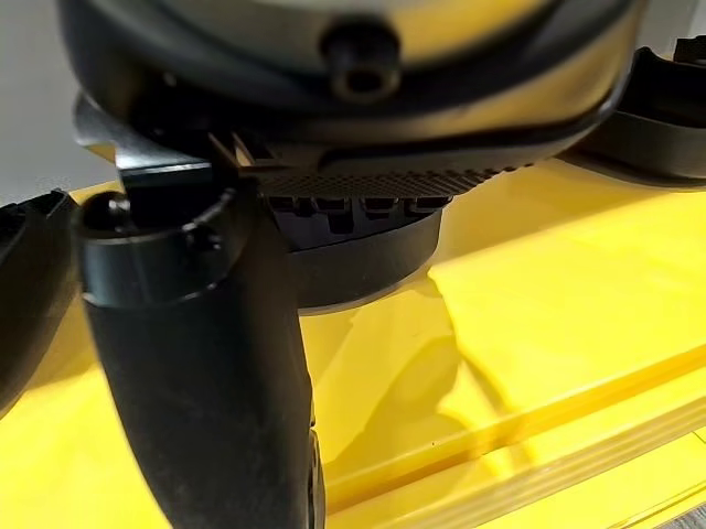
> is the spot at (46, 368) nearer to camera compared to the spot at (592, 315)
No
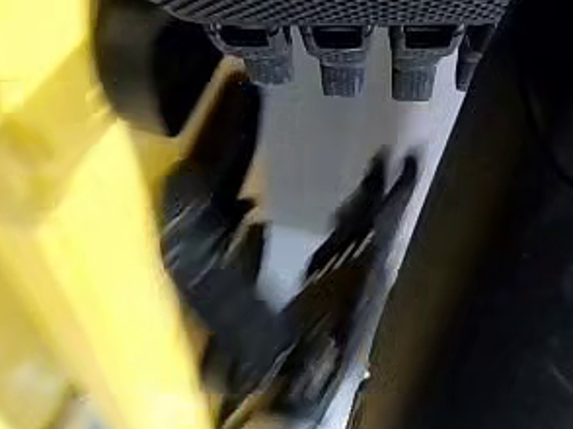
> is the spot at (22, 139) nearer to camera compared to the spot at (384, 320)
No
